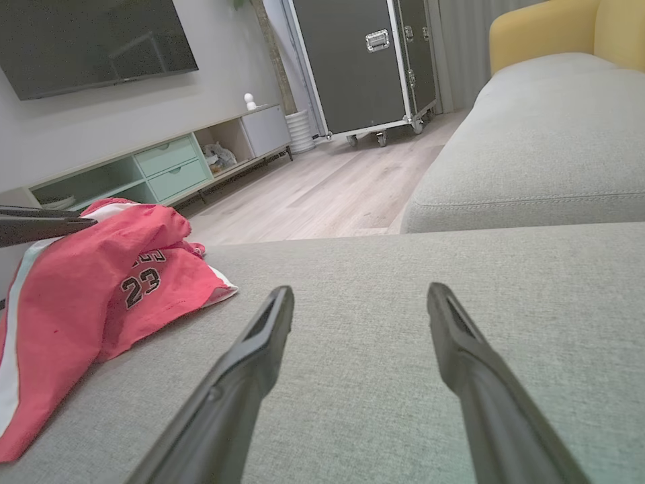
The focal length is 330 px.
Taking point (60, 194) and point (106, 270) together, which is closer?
point (106, 270)

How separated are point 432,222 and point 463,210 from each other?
0.053m

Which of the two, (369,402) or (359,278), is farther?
(359,278)

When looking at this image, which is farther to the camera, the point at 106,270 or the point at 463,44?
the point at 463,44

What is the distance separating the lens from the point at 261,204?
2.105m

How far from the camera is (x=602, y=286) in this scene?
190mm

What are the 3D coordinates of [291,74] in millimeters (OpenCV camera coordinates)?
(-294, -1659, 3478)

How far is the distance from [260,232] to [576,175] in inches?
53.79

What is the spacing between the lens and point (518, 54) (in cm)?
211.3

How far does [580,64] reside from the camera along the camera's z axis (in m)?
1.357

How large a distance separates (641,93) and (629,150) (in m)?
0.412

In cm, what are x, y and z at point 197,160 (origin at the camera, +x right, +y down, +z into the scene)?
(-80.5, -52.2, 229.5)

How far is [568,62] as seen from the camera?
58.60 inches

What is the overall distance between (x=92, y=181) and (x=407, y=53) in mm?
2140

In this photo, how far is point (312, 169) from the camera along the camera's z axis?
2.577 metres

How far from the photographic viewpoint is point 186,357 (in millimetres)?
256

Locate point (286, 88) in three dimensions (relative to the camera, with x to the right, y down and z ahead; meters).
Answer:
(-0.319, -1.397, 3.186)

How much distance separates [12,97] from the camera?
5.989 feet

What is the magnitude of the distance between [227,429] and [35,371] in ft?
0.930

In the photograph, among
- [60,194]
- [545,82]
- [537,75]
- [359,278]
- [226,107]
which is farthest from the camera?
[226,107]

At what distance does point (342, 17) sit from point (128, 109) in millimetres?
1528

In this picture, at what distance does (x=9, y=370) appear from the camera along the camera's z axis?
0.887 ft

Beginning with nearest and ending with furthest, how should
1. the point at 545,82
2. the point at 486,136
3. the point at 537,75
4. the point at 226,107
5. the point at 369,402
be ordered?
the point at 369,402 < the point at 486,136 < the point at 545,82 < the point at 537,75 < the point at 226,107
